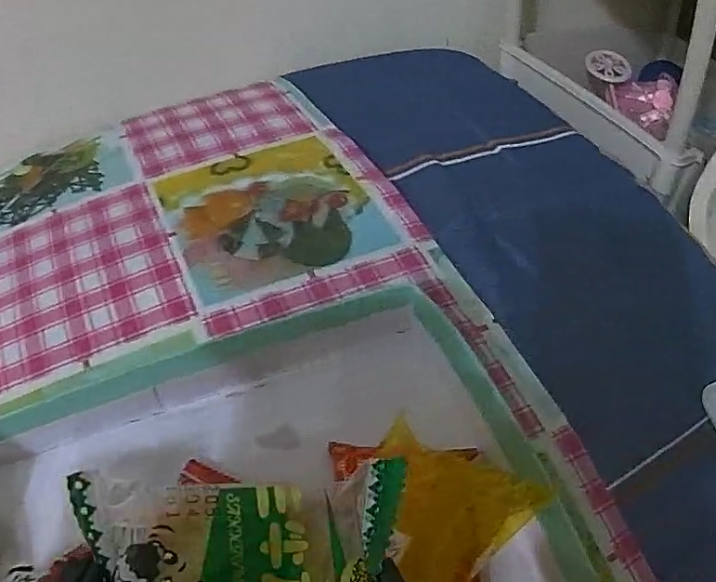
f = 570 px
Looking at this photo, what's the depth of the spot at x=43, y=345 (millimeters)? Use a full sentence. The distance from the camera to the spot at x=43, y=345 is 260 mm.
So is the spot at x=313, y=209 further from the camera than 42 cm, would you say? no
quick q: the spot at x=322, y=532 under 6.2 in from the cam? yes
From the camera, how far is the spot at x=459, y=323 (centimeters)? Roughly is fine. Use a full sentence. Along the camera's viewing axis, the spot at x=459, y=323 is 28 cm out.
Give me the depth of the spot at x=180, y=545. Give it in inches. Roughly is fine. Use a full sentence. The spot at x=180, y=545 has a depth from the camera of 4 in.
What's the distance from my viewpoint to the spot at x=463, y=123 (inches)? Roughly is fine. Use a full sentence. The range from the camera to the spot at x=463, y=123 is 16 in.
